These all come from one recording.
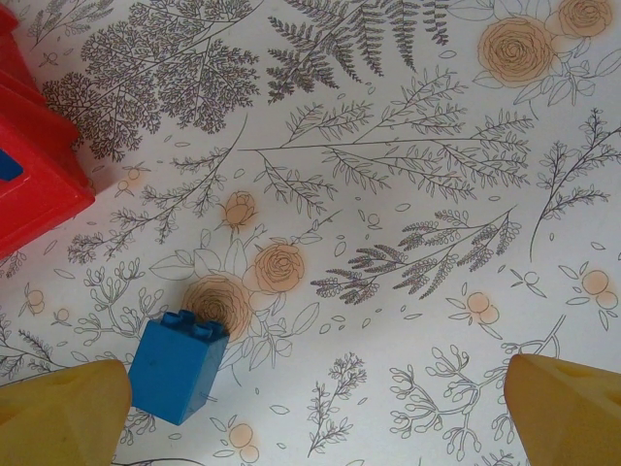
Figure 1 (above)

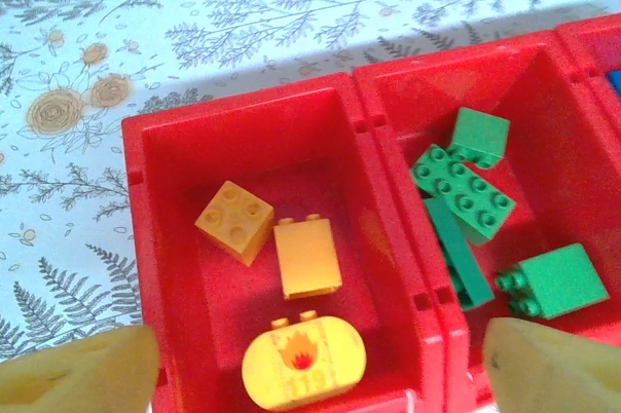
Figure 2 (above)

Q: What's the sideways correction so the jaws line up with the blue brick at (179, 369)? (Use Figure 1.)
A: 2.4 inches left
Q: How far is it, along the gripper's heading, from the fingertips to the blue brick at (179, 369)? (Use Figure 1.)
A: about 2.3 inches
